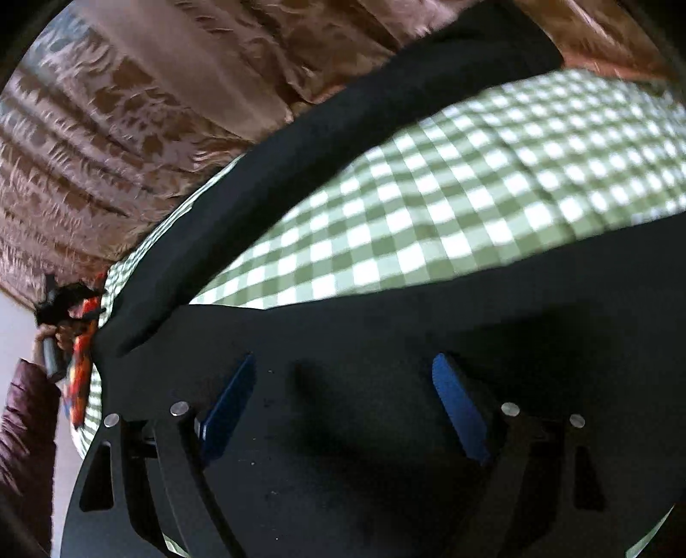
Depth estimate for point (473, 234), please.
The distance from the camera to point (473, 234) is 13.4 centimetres.
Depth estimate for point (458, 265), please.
The distance from the camera to point (458, 265) is 13.1 centimetres.
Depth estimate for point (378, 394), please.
The distance from the camera to point (378, 394) is 11.1 centimetres.
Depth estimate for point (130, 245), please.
The distance from the camera to point (130, 245) is 47.4 centimetres.
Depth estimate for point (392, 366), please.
The distance from the camera to point (392, 366) is 11.6 centimetres.
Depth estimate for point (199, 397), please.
The distance from the camera to point (199, 397) is 7.7 centimetres.
